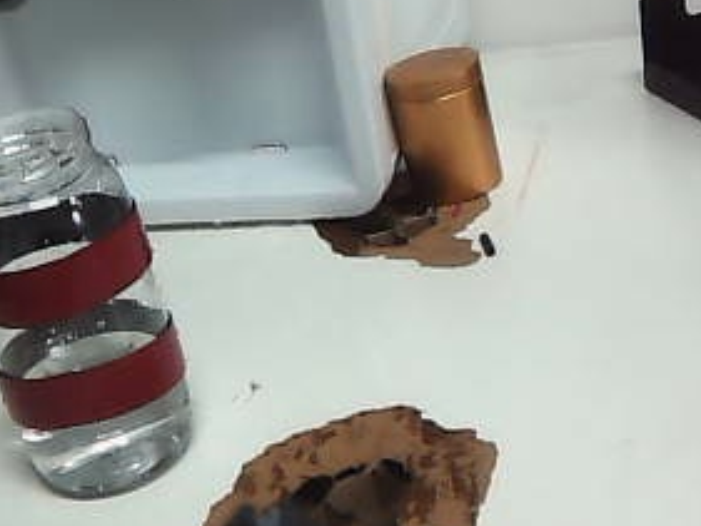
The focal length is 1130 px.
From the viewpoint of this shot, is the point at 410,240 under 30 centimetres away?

No

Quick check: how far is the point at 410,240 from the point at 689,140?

approx 15.2 centimetres

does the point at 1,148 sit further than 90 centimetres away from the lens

No

